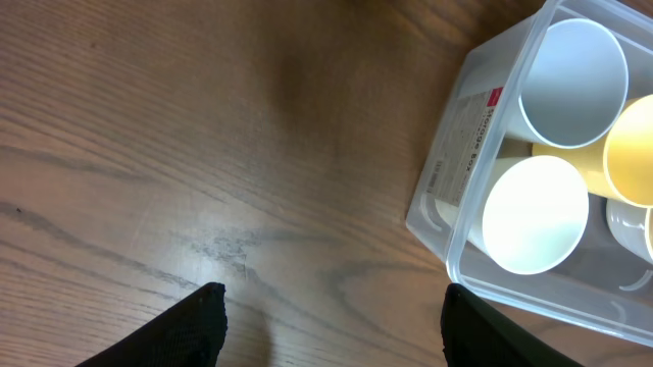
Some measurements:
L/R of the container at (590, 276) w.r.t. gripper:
Right.
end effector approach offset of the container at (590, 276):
18.7 cm.
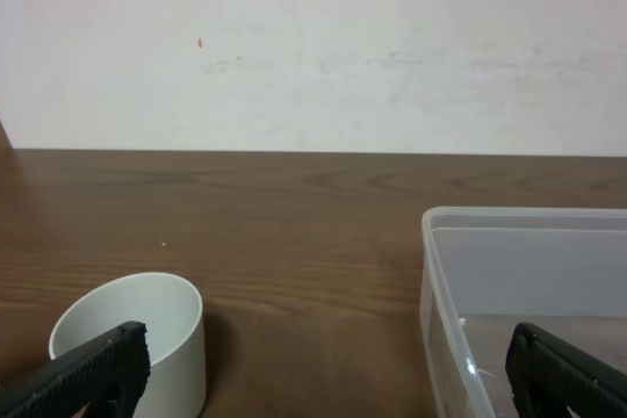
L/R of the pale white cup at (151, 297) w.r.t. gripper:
Left.
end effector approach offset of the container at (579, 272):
17.8 cm.
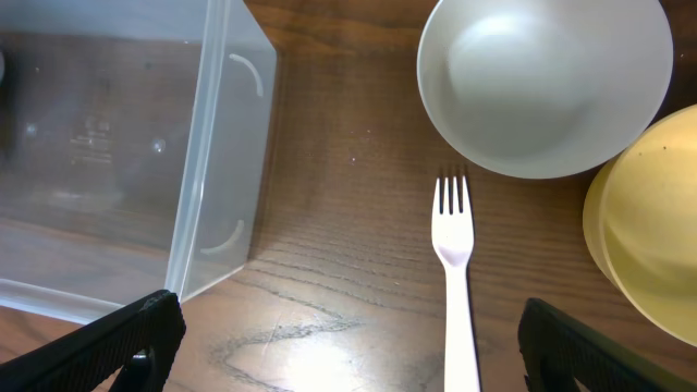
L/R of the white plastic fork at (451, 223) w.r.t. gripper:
Right.
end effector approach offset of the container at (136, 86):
20.5 cm.
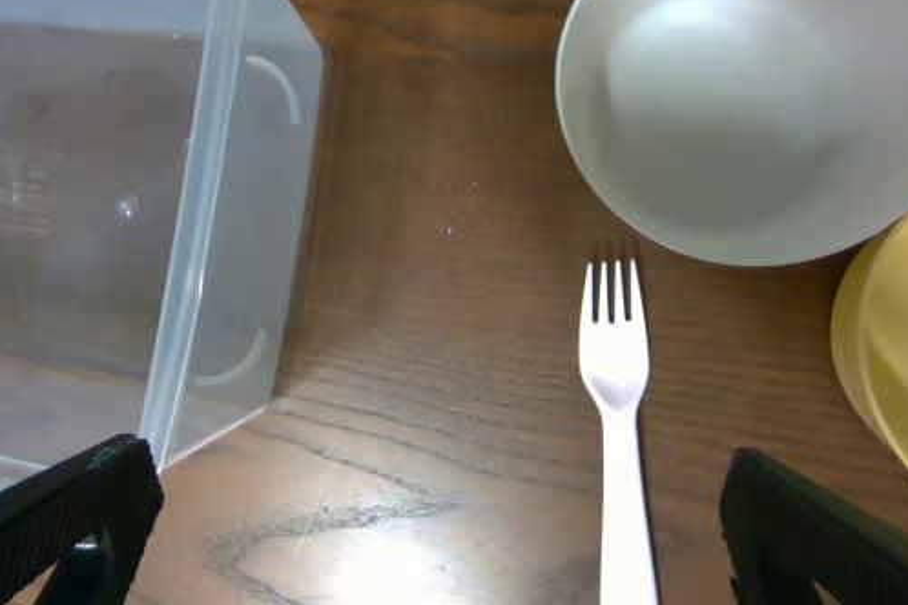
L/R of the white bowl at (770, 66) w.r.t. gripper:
Right.
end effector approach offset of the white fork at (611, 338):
12.5 cm.
